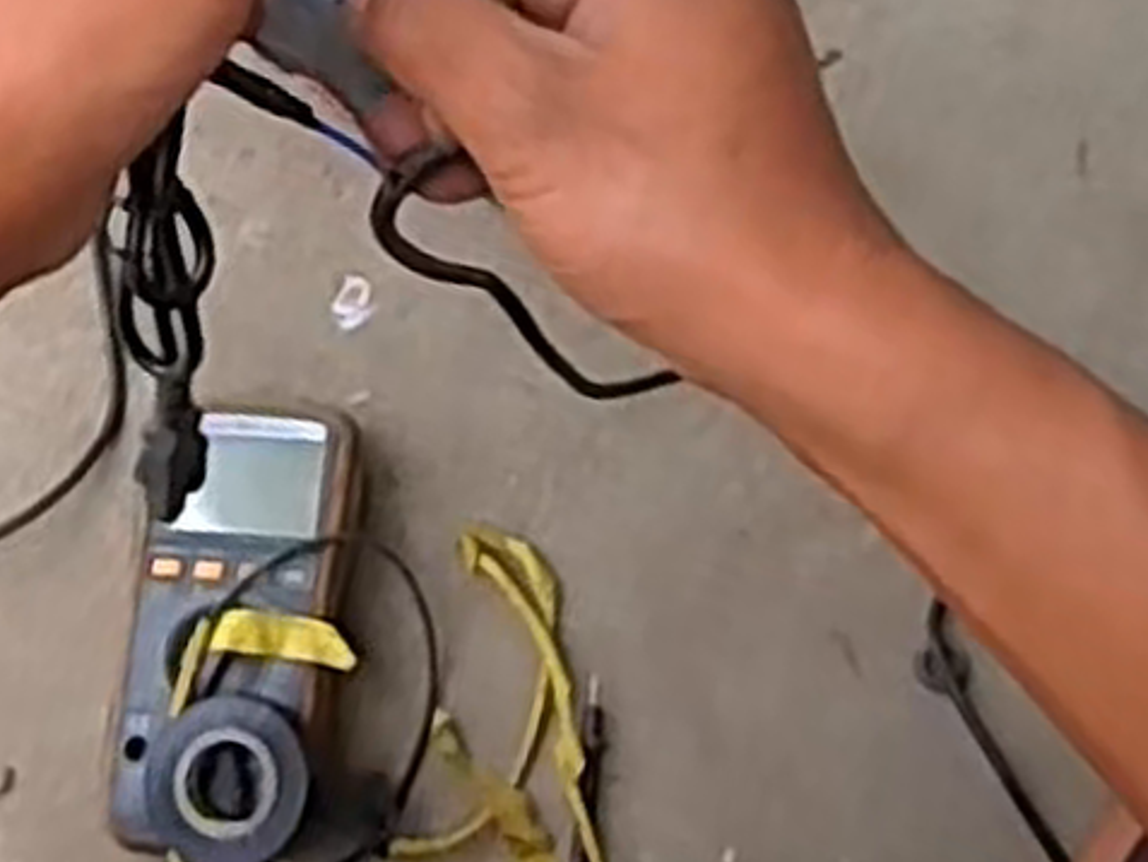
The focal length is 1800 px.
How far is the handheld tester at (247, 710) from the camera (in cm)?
73.1
